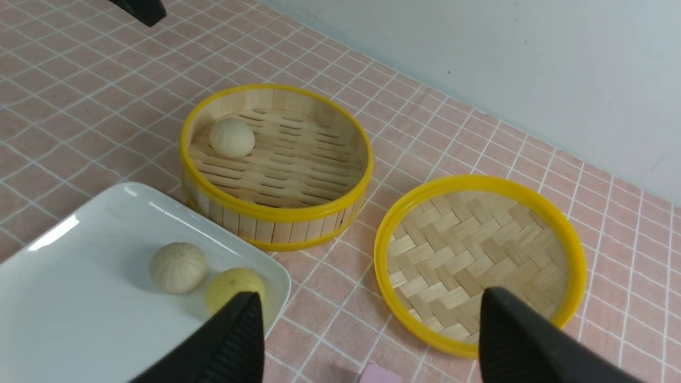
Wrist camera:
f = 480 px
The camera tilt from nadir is 44°.
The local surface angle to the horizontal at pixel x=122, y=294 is 1°.
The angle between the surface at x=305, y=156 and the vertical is 88°.
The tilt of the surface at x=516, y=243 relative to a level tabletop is 29°.
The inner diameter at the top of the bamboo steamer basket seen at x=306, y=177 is 8.4 inches.
